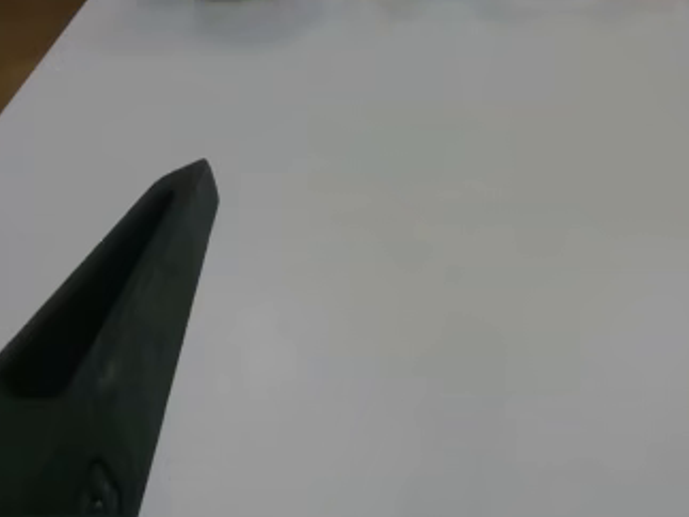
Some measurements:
1. The spot at pixel (408, 473) vs the spot at pixel (73, 161), which is nearer the lens? Return JSON.
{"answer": "spot at pixel (408, 473)"}
2. Depth of the spot at pixel (547, 212) from the viewer in millimetres? Return JSON.
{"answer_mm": 314}
3. The spot at pixel (643, 206) further away than the spot at pixel (171, 451)? Return JSON.
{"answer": true}
4. how far away is the spot at pixel (259, 330) from the camera in this shot
Use millimetres. Return JSON.
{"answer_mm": 287}
5. Need depth of the spot at pixel (357, 451) from the camera. Use millimetres. Return JSON.
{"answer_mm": 246}
6. I want to know how far the spot at pixel (171, 451) is from the spot at pixel (73, 161). Use millimetres. Return JSON.
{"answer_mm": 189}
7. Any idea how far the spot at pixel (259, 330) is from the spot at pixel (408, 473) in millimetres? Return JSON.
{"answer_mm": 86}
